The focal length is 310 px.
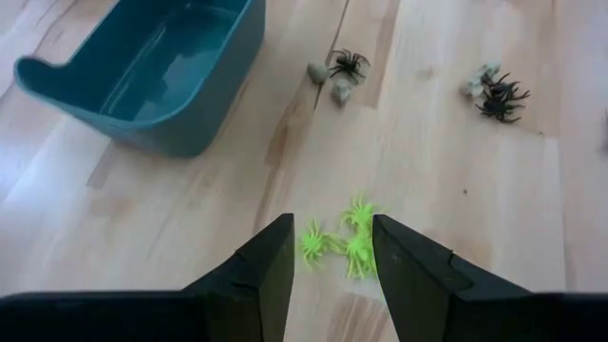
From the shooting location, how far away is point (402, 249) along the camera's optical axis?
0.080 m

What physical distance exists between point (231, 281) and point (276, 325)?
0.022 meters

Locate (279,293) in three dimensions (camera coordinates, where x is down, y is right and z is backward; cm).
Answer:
(2.9, -0.7, -7.6)

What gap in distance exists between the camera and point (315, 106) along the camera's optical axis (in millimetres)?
225

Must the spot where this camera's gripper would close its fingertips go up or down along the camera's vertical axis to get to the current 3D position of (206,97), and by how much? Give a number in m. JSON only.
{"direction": "up", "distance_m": 0.062}

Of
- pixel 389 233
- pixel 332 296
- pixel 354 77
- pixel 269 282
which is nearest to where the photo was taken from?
pixel 269 282

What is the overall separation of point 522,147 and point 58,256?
1.015ft

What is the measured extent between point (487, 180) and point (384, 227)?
0.148m

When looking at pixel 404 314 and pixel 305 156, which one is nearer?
pixel 404 314

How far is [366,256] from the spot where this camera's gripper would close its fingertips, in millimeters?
83

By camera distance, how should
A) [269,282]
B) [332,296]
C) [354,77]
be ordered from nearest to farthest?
[269,282]
[332,296]
[354,77]

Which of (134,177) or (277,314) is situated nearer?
(277,314)

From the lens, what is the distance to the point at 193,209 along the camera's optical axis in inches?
7.65

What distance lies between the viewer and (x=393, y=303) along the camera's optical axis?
86mm

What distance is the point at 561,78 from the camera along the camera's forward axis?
238 mm

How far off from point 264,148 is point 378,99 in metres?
0.092

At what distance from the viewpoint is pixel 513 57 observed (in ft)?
0.804

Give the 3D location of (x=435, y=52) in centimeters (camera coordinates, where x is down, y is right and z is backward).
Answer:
(-9.7, 10.4, -24.6)

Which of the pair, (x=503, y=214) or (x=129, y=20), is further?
(x=129, y=20)

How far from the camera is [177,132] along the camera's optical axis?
167 millimetres

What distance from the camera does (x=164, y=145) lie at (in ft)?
0.583

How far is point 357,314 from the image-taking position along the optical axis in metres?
0.172

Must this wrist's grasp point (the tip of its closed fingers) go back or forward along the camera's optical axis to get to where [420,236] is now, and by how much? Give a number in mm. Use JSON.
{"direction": "back", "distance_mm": 23}

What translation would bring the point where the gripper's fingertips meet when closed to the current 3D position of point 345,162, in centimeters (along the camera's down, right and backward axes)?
(-2.6, 1.6, -9.8)

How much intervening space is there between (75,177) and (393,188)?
210 millimetres

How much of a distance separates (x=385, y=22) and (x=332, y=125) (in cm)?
11.2

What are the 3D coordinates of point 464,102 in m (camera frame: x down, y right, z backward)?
(-0.053, 0.117, -0.228)
